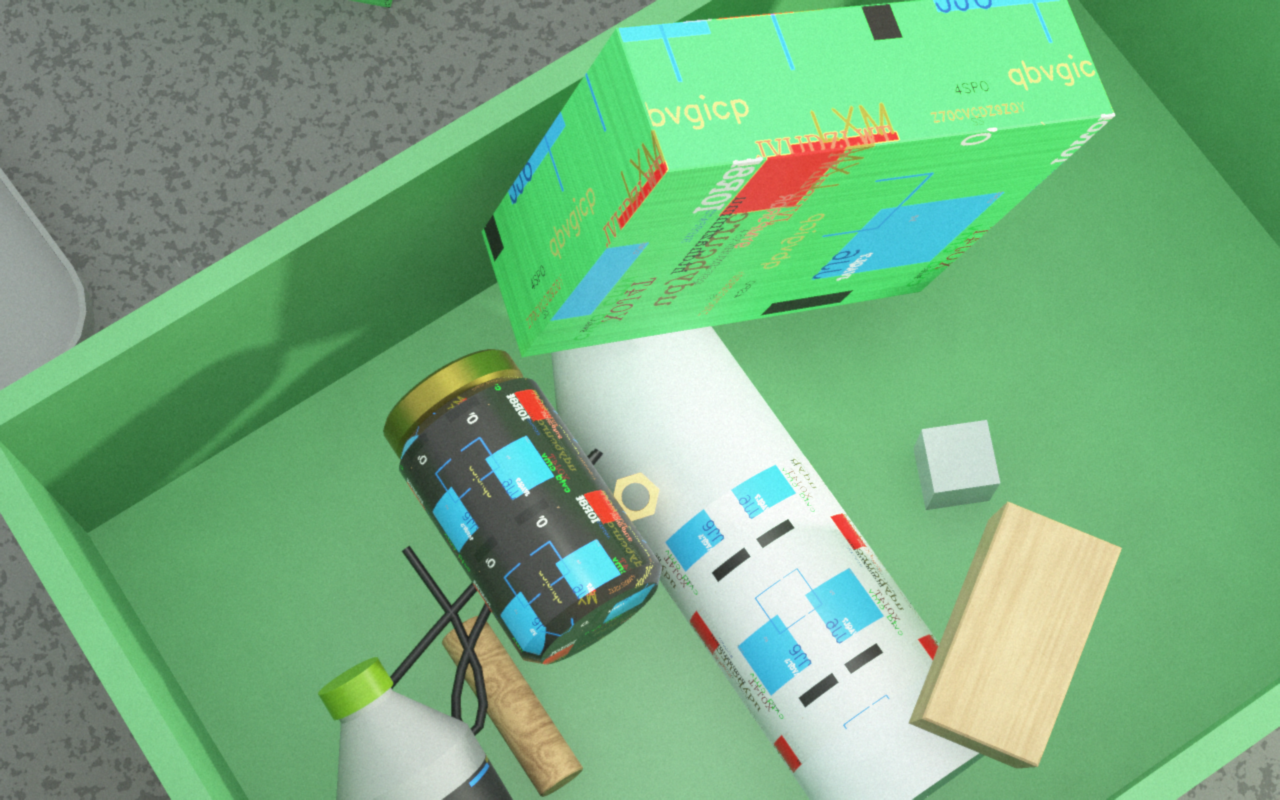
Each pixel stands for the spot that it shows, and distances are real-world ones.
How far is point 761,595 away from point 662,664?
0.096 meters

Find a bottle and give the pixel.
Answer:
(763, 563)

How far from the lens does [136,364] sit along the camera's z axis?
911 millimetres

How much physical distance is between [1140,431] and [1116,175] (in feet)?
0.449

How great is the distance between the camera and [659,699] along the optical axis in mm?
1018

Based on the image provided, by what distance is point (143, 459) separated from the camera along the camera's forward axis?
1004mm

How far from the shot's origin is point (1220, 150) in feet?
3.571

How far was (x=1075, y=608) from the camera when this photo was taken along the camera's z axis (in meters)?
0.873

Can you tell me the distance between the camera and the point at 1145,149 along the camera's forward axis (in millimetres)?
1107

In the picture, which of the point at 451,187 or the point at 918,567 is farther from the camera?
the point at 918,567

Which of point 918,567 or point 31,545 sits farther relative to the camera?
point 918,567

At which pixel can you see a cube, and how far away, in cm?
(956, 465), 102.1 cm

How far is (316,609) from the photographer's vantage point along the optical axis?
3.380ft

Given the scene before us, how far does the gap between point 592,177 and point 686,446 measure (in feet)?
0.512

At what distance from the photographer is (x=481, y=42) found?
112.7cm

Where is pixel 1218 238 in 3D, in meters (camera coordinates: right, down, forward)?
(0.293, -0.082, 1.092)

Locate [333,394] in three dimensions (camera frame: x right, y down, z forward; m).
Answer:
(-0.151, -0.003, 1.064)

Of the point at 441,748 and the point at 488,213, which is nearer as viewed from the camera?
the point at 441,748

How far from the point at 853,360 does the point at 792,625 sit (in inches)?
7.06
